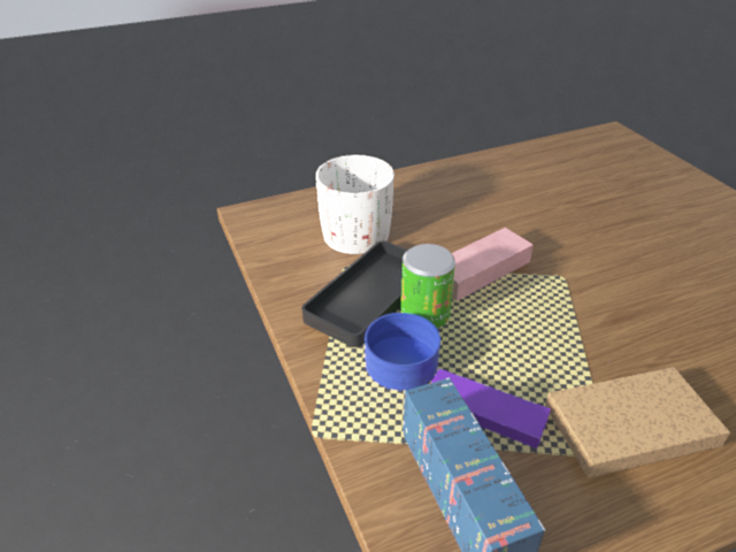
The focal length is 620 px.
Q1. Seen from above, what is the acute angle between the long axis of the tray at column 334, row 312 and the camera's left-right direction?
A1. 55 deg

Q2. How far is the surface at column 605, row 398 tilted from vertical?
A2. 90 deg

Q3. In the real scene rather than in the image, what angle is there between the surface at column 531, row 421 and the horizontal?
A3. 0 deg

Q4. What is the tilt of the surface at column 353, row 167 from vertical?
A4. 0 deg

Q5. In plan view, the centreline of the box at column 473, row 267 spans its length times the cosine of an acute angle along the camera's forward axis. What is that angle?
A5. 54 deg

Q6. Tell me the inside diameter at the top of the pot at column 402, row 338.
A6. 9.7 centimeters

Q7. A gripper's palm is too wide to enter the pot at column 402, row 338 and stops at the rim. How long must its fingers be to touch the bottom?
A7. 4.4 centimeters

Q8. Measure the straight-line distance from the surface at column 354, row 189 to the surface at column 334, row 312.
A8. 28.2 centimeters

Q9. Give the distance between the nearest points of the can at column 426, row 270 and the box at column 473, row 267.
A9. 2.3 centimeters

